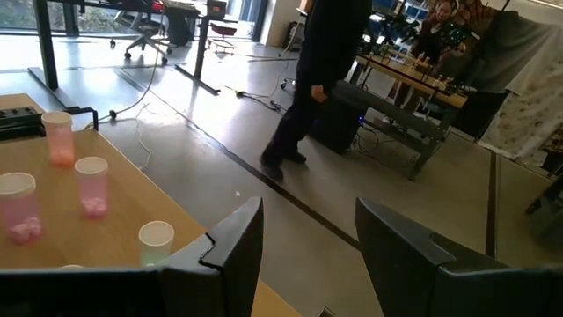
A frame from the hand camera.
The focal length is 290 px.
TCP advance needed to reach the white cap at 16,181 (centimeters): 11.2
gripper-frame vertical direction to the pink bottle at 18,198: down
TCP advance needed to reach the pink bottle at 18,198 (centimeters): 10.4
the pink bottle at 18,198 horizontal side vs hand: left
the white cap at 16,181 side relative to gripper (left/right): left
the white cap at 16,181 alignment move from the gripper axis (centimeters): left 23.1 / down 4.2
